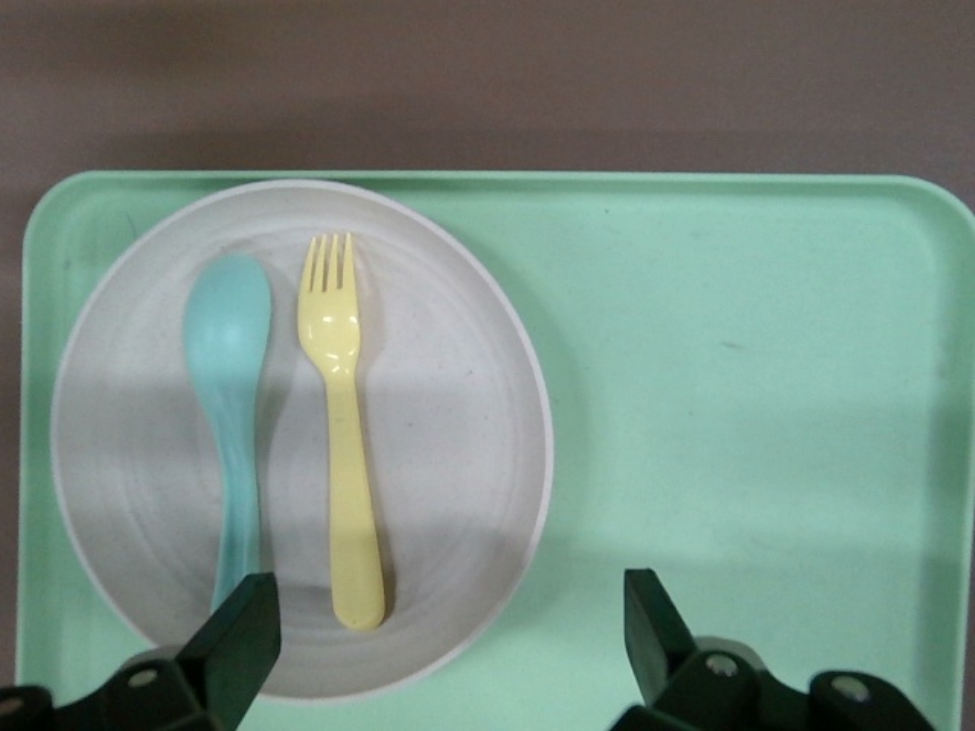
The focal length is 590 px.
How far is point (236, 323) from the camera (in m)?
0.225
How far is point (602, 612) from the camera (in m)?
0.237
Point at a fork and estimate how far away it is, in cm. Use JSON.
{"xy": [343, 428], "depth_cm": 23.5}
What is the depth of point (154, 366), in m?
0.242
